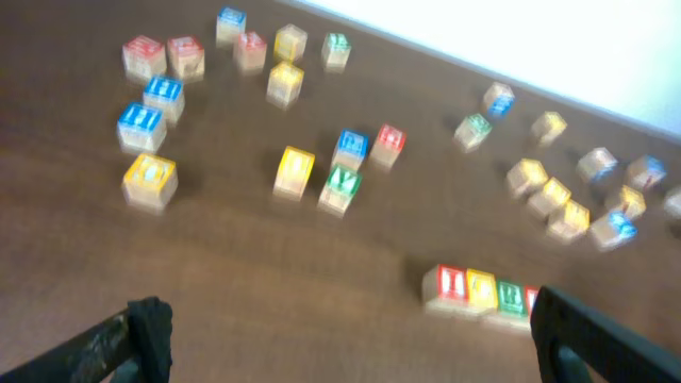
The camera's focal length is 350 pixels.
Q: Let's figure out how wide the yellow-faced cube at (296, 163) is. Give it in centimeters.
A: Something like 2.8 cm.
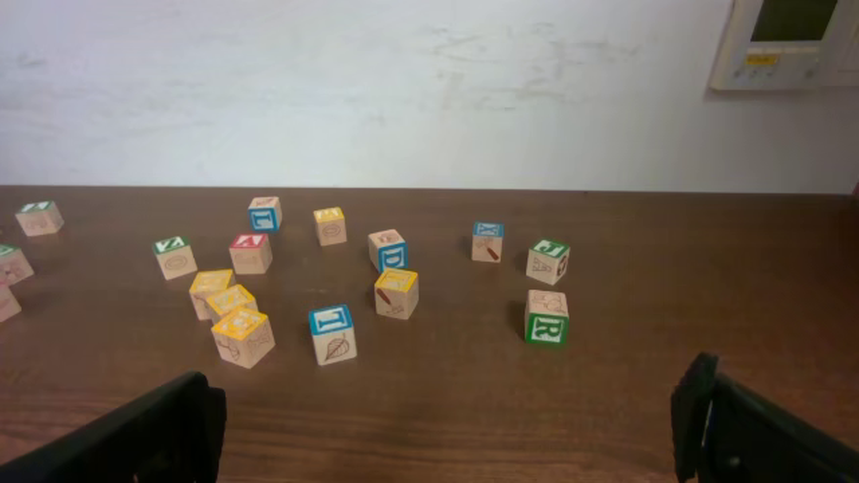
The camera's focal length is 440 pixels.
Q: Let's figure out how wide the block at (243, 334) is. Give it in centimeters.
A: Something like 4.1 cm.
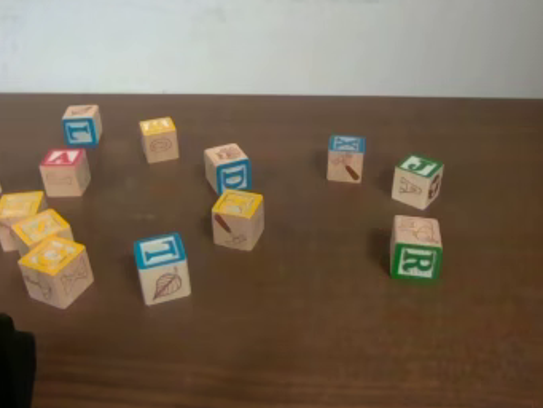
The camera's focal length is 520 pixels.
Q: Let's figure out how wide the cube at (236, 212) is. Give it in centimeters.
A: Something like 3.6 cm.
